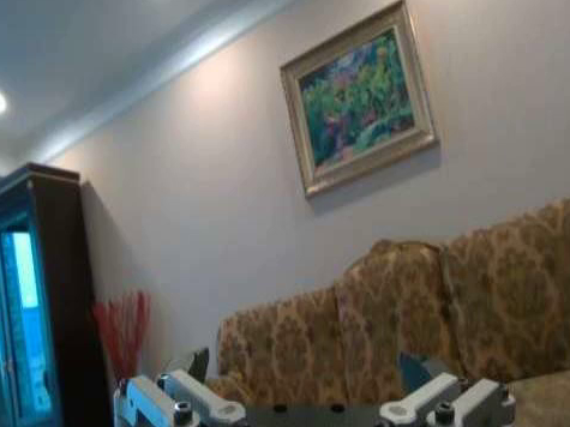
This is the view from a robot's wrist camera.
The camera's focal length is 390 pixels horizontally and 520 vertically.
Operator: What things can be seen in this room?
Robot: Framed painting, patterned sofa, dark cabinet, red decorative stems, ceiling light, gripper
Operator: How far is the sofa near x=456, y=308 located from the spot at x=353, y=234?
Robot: 2.2 feet.
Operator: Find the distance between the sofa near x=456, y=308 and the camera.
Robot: 5.7 feet.
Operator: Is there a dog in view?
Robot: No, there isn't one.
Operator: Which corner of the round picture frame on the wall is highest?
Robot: The picture frame on the wall is rectangular rather than round, and its top right corner is highest.
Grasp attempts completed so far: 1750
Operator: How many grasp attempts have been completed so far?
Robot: So far, 1750 grasp attempts have been completed.
